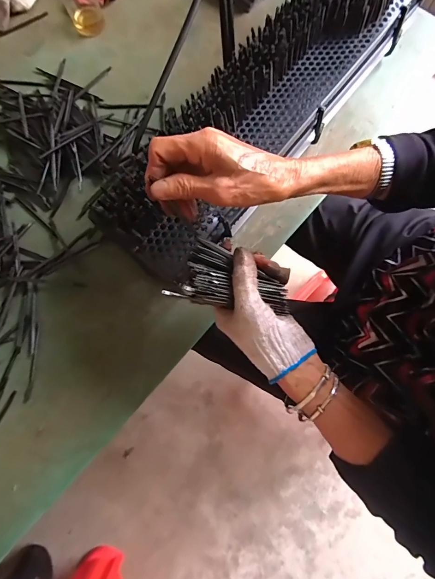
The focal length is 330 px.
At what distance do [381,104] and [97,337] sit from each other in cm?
57.8

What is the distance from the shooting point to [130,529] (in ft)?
3.32

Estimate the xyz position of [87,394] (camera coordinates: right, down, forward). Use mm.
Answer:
(-171, 138, 460)

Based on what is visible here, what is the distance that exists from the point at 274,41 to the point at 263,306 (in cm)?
34.6

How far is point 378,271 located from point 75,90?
56.9 centimetres

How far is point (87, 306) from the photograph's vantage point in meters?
0.48

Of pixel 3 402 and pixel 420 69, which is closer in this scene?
pixel 3 402

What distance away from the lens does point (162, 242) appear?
40.6 centimetres

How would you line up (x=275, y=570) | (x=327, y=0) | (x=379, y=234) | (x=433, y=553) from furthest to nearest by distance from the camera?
(x=275, y=570) → (x=379, y=234) → (x=327, y=0) → (x=433, y=553)

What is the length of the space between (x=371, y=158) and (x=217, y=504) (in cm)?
99.9

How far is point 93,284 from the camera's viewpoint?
1.577 ft

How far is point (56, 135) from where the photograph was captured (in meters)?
0.51

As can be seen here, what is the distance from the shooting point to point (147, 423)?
1029 millimetres

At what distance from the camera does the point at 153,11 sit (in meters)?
0.59

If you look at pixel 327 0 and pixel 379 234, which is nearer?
pixel 327 0

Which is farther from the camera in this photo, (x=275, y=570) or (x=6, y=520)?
(x=275, y=570)

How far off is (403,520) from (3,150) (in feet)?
2.38

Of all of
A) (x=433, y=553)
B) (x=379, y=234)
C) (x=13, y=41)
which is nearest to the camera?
(x=433, y=553)

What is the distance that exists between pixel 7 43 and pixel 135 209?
1.585ft

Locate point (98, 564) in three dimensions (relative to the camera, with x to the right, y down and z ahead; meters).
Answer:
(-0.320, 0.743, 0.972)

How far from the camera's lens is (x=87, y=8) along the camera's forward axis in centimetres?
56.5

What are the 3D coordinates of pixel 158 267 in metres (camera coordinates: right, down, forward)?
(-0.069, -0.029, 0.402)

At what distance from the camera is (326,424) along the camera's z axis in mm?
328
